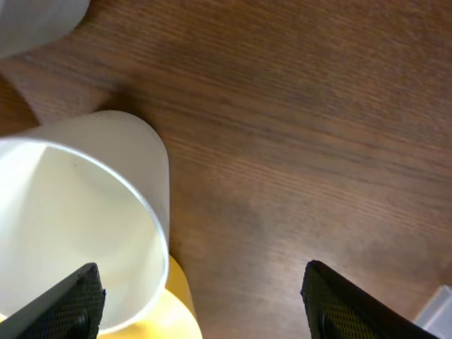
In the image from the wrist camera, what shift lines the gripper up on the yellow bowl located at (170, 320) (centimeters)? Left: 2.2 centimetres, down: 10.5 centimetres.
What's the approach distance from the fingertips to the yellow bowl located at (170, 320) (centimeters)? 6.6 centimetres.
